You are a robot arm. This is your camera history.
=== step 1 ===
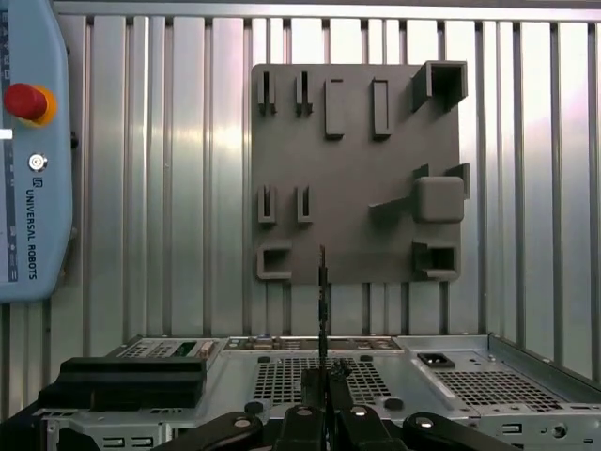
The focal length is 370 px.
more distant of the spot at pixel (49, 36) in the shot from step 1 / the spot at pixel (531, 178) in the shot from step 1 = spot at pixel (531, 178) in the shot from step 1
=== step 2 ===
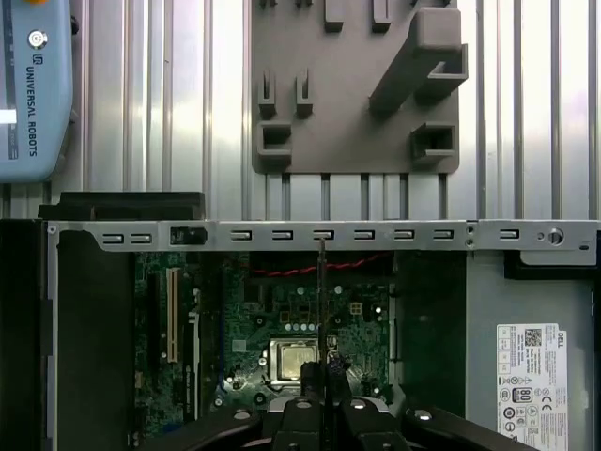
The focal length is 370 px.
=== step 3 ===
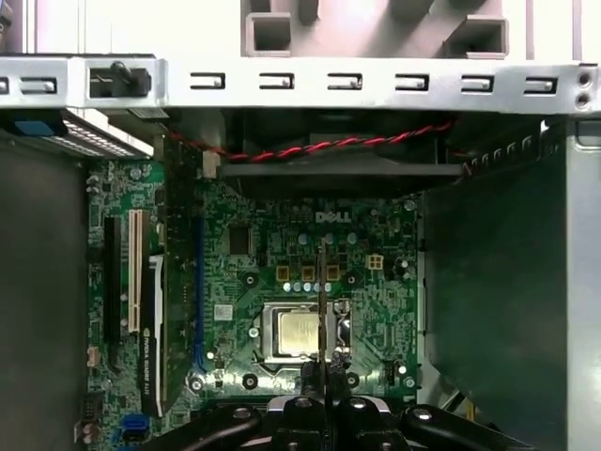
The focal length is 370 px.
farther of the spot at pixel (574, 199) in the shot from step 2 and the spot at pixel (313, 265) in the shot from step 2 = spot at pixel (574, 199) in the shot from step 2
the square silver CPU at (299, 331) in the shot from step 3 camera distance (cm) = 27.0
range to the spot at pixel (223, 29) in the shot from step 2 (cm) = 37.0
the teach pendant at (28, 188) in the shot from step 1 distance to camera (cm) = 32.4
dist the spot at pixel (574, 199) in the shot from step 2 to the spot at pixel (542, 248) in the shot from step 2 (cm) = 22.9
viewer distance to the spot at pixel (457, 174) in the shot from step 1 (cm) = 34.3
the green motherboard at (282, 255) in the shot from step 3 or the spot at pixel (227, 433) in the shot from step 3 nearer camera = spot at pixel (227, 433) in the shot from step 3
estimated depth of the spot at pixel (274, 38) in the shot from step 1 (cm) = 37.3
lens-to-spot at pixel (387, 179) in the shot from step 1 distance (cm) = 36.7
